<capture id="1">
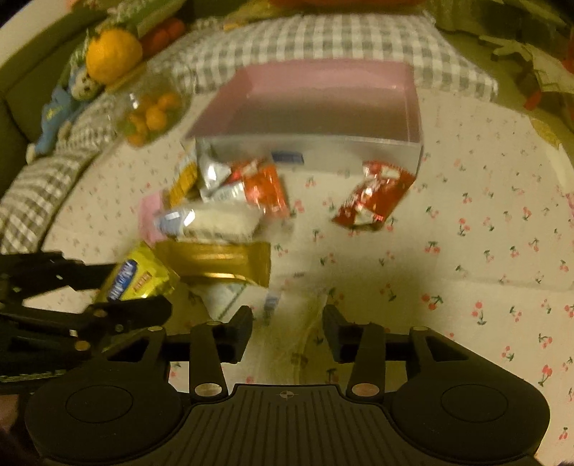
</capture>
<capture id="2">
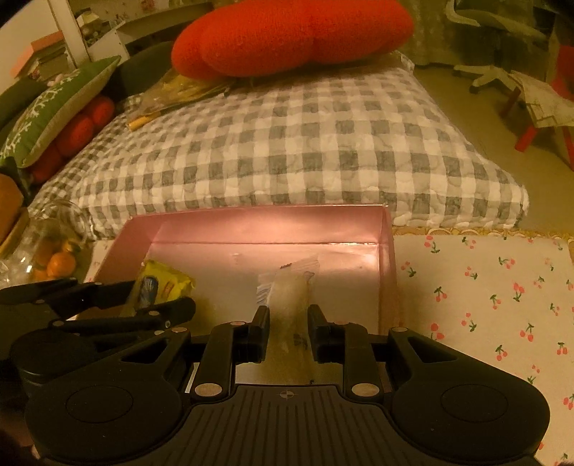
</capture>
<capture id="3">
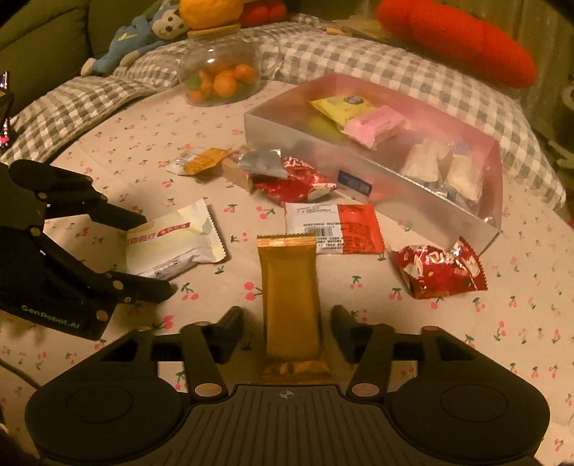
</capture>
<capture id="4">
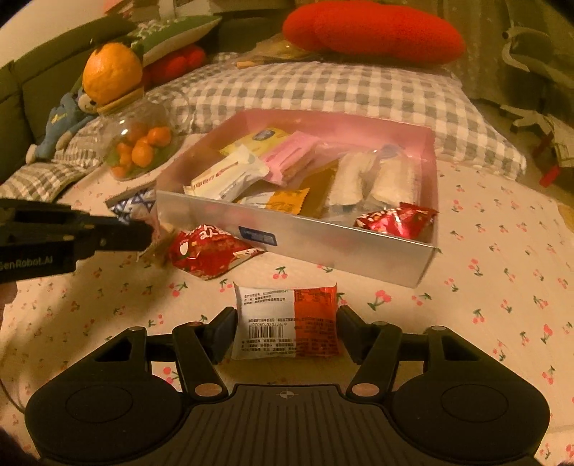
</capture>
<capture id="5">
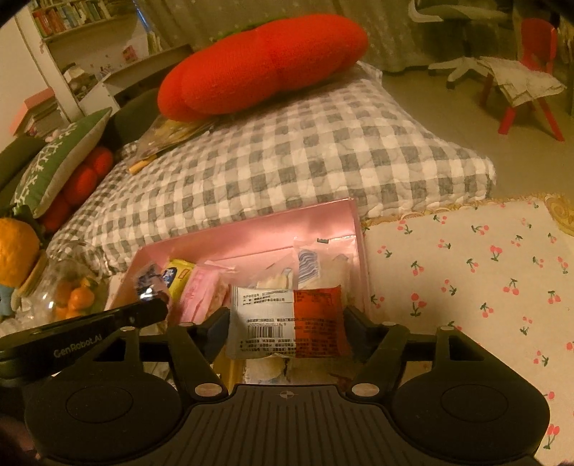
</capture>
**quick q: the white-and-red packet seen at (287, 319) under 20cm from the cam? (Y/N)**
Y.

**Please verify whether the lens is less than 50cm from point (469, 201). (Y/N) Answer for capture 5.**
Y.

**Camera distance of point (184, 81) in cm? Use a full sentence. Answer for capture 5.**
The distance between the lens and point (184, 81) is 30.7cm.

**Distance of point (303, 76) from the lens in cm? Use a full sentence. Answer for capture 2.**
The camera sees point (303, 76) at a depth of 30.9cm.

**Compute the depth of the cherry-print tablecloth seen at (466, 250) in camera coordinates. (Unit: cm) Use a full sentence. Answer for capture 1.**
The camera sees the cherry-print tablecloth seen at (466, 250) at a depth of 18.7cm.

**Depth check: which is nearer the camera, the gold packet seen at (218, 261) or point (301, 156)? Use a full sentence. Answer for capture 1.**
Of the gold packet seen at (218, 261) and point (301, 156), the lower depth value goes to the gold packet seen at (218, 261).

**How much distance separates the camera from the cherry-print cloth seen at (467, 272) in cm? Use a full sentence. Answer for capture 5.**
The range from the camera to the cherry-print cloth seen at (467, 272) is 17.8cm.

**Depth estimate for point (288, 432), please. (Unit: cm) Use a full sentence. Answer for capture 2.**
Point (288, 432) is at a depth of 4.4cm.

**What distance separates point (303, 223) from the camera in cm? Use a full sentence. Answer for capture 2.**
Along the camera's viewing axis, point (303, 223) is 21.4cm out.

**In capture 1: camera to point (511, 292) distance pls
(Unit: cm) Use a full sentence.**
The camera's distance to point (511, 292) comes out to 16.0cm.

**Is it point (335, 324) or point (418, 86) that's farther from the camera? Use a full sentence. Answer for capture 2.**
Between point (335, 324) and point (418, 86), the greater distance from the camera belongs to point (418, 86).

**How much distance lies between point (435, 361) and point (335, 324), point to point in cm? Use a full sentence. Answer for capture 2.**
distance from point (435, 361) to point (335, 324) is roughly 4.4cm

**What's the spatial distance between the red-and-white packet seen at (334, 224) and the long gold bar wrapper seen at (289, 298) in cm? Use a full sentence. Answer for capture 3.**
The red-and-white packet seen at (334, 224) and the long gold bar wrapper seen at (289, 298) sit about 7.9cm from each other.

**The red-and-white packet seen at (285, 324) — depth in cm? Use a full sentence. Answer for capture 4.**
The red-and-white packet seen at (285, 324) has a depth from the camera of 13.7cm.

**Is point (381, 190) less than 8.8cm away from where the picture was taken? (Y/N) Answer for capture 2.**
N.

